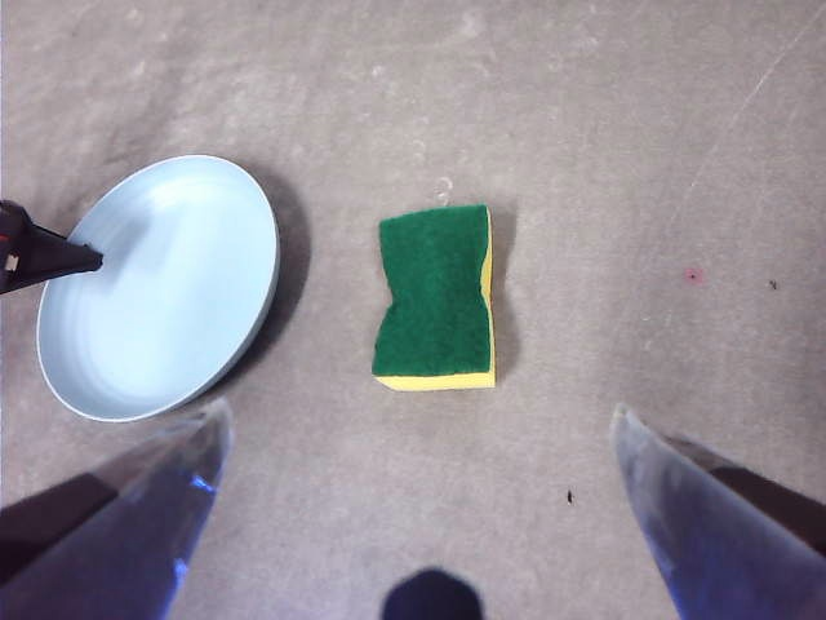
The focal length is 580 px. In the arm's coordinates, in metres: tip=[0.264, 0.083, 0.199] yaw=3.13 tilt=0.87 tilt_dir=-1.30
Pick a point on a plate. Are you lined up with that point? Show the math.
Plate: at (155, 291)
Spot straight below the gripper: (531, 516)
Error right in the image ≈ -0.263 m
Error up in the image ≈ 0.162 m
Image right, in the arm's axes = (cos(yaw), sin(yaw)) = (cos(3.13), sin(3.13)) = (-1.000, 0.012)
Image up, in the arm's axes = (-sin(yaw), cos(yaw)) = (-0.012, -1.000)
Move = error right × image right + error up × image up = -0.263 × (-1.000, 0.012) + 0.162 × (-0.012, -1.000) = (0.261, -0.165) m
New position = tip + move = (0.264, 0.083) + (0.261, -0.165) = (0.525, -0.082) m
Distance to move = √(0.261² + (-0.165)²) = 0.309 m
Lined up (within 0.02 m)? 0.309 ≥ 0.02, so no
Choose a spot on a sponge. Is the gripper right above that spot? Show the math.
Sponge: at (436, 296)
Spot straight below the gripper: (531, 516)
Error right in the image ≈ -0.038 m
Error up in the image ≈ 0.111 m
Image right, in the arm's axes = (cos(yaw), sin(yaw)) = (cos(3.13), sin(3.13)) = (-1.000, 0.012)
Image up, in the arm's axes = (-sin(yaw), cos(yaw)) = (-0.012, -1.000)
Move = error right × image right + error up × image up = -0.038 × (-1.000, 0.012) + 0.111 × (-0.012, -1.000) = (0.037, -0.111) m
New position = tip + move = (0.264, 0.083) + (0.037, -0.111) = (0.301, -0.028) m
Distance to move = √(0.037² + (-0.111)²) = 0.117 m
Lined up (within 0.02 m)? 0.117 ≥ 0.02, so no
